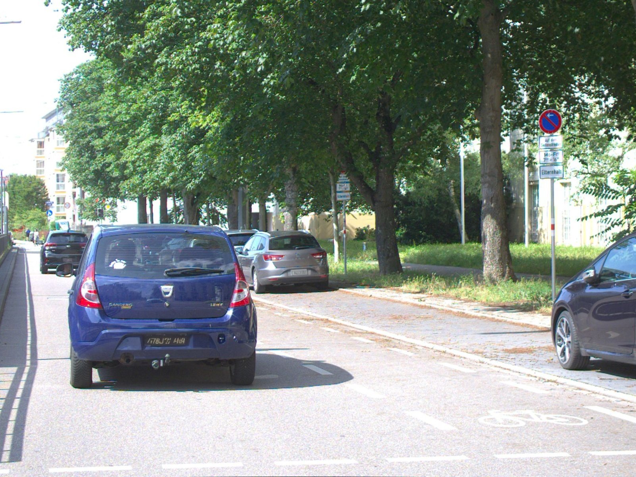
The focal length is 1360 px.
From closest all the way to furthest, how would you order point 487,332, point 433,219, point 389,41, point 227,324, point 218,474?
point 218,474 → point 227,324 → point 487,332 → point 389,41 → point 433,219

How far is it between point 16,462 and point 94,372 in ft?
11.1

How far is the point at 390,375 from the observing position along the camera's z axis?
1372cm

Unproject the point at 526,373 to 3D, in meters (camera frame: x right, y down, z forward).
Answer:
(2.16, 1.39, 14.15)

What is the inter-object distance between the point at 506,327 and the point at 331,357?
4.72 metres

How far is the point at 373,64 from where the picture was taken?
3017cm

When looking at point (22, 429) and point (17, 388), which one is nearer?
point (22, 429)

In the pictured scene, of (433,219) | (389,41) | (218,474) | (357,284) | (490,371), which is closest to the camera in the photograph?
(218,474)

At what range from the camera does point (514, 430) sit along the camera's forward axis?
990 cm

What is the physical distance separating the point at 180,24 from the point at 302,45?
3290mm

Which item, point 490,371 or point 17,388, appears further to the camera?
point 490,371

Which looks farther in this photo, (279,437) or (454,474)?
(279,437)

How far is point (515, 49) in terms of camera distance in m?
27.8

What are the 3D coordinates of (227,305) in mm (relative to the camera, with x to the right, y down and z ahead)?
(-781, 573, 11728)

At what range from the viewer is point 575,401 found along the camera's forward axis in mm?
11599

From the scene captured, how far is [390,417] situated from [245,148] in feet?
82.0

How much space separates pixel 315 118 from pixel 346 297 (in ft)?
27.4

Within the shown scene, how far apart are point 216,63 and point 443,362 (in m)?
16.1

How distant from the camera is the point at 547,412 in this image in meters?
10.9

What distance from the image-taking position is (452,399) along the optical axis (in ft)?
38.4

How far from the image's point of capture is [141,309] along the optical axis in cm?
1155

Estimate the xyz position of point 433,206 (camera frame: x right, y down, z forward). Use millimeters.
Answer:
(6128, -1713, 72340)

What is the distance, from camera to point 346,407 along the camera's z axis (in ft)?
36.4
